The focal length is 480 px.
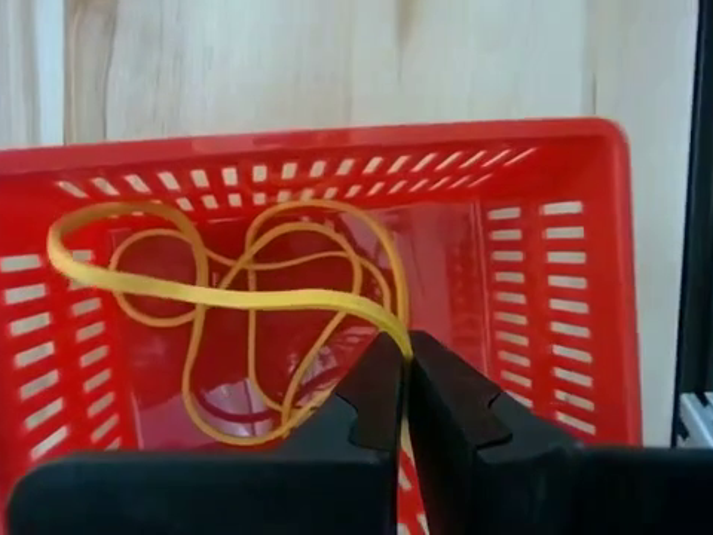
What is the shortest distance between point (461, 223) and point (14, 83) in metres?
0.144

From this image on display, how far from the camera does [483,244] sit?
17.0cm

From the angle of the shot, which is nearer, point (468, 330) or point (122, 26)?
point (122, 26)

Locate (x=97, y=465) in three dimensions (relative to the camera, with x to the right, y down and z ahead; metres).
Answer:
(-0.019, 0.014, 0.035)

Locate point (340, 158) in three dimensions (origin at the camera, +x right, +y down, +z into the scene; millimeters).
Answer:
(-4, -25, 111)

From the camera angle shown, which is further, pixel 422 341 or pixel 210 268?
pixel 210 268

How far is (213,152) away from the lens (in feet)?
0.323

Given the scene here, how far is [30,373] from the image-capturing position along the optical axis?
10.9cm

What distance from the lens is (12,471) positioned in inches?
4.00

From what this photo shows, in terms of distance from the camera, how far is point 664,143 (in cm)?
18.7

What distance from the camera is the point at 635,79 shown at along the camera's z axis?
183mm

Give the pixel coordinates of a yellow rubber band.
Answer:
[232,297]

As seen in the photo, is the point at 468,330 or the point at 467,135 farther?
the point at 468,330

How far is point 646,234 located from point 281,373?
0.495ft

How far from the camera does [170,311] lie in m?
0.151

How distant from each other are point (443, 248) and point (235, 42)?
0.313ft

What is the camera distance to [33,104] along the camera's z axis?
14.1 centimetres

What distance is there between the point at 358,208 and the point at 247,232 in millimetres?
36
